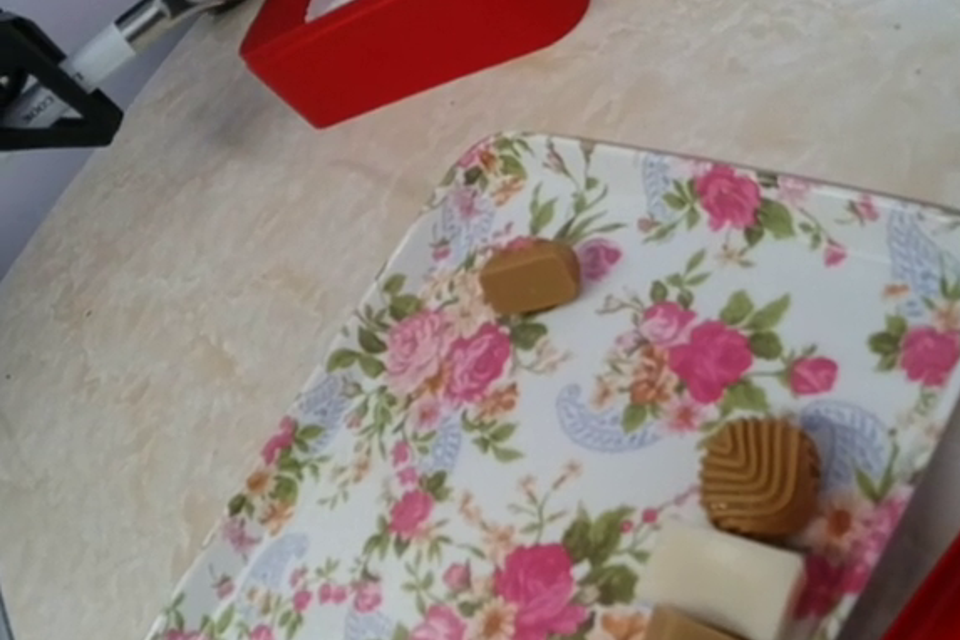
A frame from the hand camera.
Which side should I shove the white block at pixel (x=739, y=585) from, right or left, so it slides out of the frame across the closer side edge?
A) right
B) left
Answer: B
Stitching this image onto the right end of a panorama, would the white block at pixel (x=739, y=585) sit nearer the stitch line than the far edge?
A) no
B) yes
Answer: A
